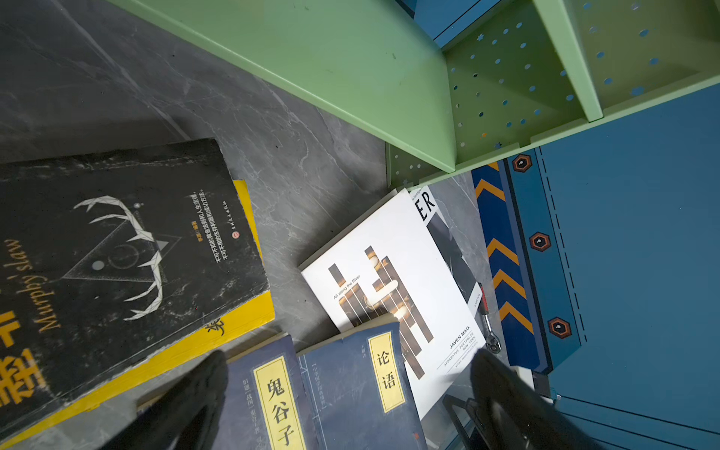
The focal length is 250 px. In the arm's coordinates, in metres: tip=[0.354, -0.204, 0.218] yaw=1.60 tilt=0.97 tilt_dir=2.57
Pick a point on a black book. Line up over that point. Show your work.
Black book: at (117, 250)
Going straight down, the gripper lands at: (215, 326)
Offset right in the picture ≈ -0.078 m
Offset up in the picture ≈ 0.056 m
Picture right, in the arm's axes = (cos(yaw), sin(yaw)) = (cos(1.60), sin(1.60)) = (-0.029, 1.000)
Picture up, in the arm's axes = (-sin(yaw), cos(yaw)) = (-1.000, -0.029)
Move = offset right × picture right + offset up × picture up = -0.078 × (-0.029, 1.000) + 0.056 × (-1.000, -0.029) = (-0.054, -0.080) m
New position = tip + move = (0.354, -0.204) + (-0.054, -0.080) = (0.300, -0.284) m
Length of the move = √((-0.054)² + (-0.080)²) = 0.097 m
Already lined up (within 0.02 m)? 0.097 ≥ 0.02, so no
